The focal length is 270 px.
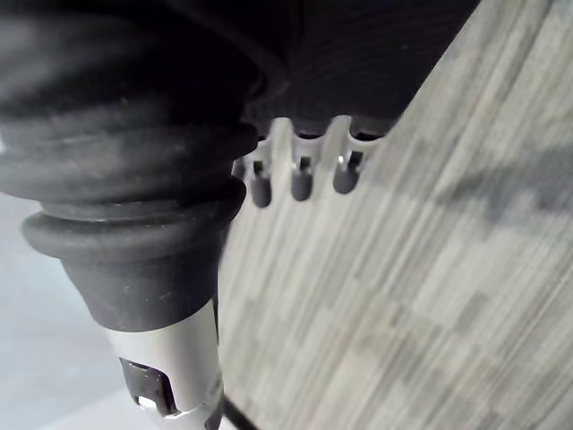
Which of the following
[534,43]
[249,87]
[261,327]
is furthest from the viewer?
[261,327]

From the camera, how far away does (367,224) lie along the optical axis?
0.513 metres

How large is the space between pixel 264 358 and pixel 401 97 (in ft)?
2.519

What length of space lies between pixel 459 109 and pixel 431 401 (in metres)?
0.502

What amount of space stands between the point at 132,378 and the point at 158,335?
2.0cm

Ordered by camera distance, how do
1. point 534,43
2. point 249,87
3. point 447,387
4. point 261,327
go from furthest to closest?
point 261,327
point 447,387
point 534,43
point 249,87

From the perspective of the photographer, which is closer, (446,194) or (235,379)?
(446,194)

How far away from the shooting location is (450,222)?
1.410 feet

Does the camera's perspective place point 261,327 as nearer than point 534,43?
No

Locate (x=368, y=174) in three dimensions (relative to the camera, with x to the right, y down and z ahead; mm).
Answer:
(163, -95, 498)

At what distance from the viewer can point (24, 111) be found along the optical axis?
0.127ft

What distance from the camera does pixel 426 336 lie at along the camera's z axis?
47.1cm

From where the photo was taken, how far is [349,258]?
1.785ft

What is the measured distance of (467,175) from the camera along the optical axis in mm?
410

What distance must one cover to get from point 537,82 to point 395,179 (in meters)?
0.218

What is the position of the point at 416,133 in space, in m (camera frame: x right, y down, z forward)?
(0.225, -0.152, 0.443)

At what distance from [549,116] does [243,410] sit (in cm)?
90.9

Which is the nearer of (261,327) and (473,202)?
(473,202)

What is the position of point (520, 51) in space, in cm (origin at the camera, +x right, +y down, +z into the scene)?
(32.7, -23.7, 35.5)

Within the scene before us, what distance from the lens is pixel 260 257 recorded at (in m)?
0.696

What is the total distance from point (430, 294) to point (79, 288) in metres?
0.512

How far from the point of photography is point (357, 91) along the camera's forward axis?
83 mm

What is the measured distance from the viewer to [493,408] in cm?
42.3
